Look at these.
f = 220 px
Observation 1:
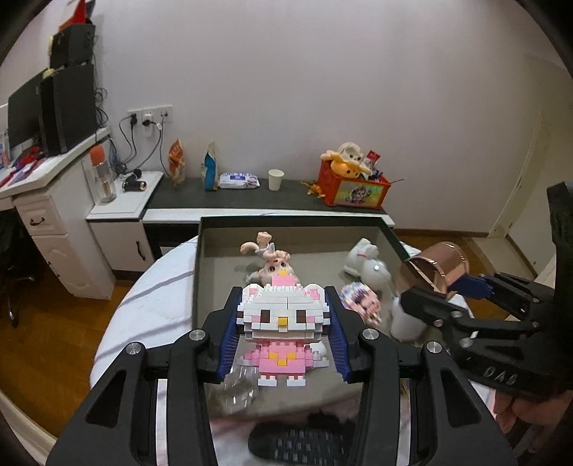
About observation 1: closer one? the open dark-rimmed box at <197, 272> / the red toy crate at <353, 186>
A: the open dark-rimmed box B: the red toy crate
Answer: A
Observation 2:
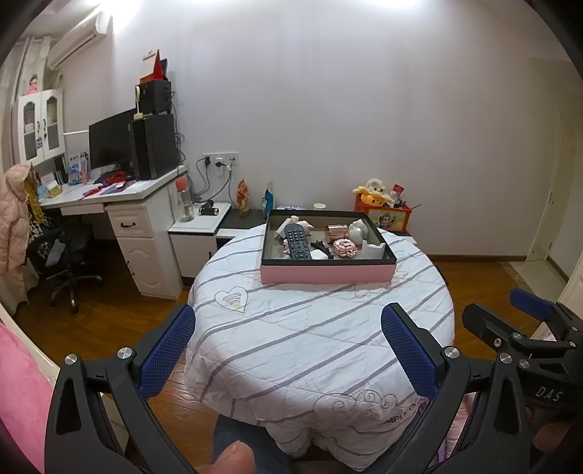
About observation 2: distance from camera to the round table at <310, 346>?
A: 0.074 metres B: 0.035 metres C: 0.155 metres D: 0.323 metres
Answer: D
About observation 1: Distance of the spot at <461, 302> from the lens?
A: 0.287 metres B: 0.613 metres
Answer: A
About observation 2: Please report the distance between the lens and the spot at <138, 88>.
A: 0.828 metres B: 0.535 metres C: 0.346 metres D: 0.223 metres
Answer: A
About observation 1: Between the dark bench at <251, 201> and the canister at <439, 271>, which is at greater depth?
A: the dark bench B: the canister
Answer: A
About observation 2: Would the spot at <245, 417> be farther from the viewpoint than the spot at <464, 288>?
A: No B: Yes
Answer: A
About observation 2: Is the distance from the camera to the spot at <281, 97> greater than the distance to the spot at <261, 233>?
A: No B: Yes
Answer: B
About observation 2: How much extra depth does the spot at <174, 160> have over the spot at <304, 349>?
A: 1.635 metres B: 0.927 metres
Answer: B
